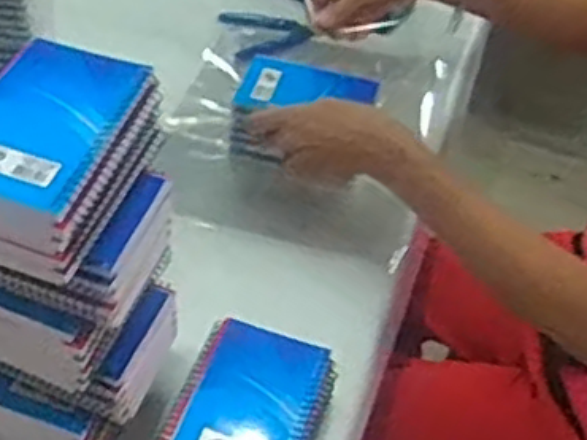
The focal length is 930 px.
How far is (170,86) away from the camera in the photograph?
105.5cm

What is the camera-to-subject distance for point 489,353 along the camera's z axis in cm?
109.2

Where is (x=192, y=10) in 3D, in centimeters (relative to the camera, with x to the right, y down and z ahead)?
(-12.7, -26.5, 115.6)

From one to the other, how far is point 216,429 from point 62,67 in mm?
270

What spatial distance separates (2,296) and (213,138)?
16.64 inches

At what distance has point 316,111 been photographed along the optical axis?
0.804 meters

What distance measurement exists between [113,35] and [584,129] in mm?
1976

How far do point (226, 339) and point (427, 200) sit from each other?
202 mm

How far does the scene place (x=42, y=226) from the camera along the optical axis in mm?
473

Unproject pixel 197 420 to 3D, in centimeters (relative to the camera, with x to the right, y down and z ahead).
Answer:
(-6.7, 13.9, 64.4)

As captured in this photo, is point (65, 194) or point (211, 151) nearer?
point (65, 194)

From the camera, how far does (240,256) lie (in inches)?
33.37

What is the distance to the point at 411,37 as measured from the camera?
1.061 m

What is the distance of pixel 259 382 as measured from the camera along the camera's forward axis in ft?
2.230

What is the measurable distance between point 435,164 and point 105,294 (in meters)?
0.342

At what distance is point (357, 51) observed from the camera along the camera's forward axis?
3.488ft

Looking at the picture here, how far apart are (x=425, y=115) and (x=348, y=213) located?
0.744 feet

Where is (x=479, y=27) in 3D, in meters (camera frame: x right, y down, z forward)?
(0.207, -0.216, 1.067)

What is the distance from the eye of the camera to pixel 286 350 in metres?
0.707
